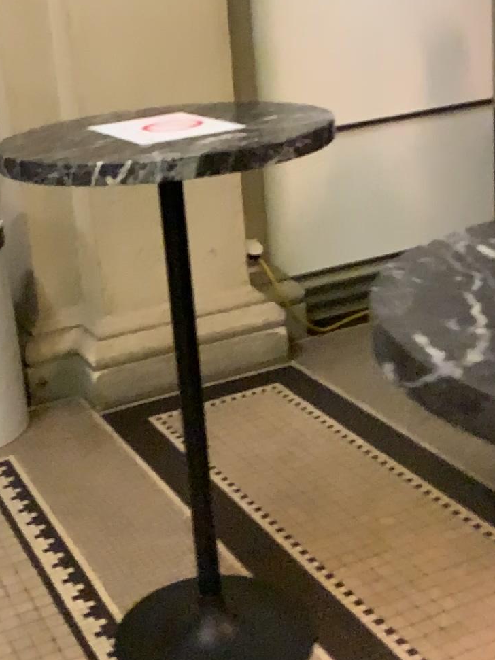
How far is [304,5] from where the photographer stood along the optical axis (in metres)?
3.90

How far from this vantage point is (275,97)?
3970 mm

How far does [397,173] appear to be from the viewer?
4289 millimetres

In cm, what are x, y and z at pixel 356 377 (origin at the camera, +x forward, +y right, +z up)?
(365, 36, -16)

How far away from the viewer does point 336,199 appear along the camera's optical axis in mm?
4194

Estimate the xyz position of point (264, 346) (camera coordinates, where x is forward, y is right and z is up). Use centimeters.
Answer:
(381, 6, -6)

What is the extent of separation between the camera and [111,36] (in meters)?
3.33

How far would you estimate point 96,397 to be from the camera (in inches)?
143

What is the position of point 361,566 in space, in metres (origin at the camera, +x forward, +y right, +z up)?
(2.61, 0.27, -0.55)

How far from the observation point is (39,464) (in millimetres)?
3256

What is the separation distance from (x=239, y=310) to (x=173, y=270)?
1543mm

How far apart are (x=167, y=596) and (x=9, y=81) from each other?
1.81 meters

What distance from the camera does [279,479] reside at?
9.98ft

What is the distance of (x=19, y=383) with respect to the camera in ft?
12.1
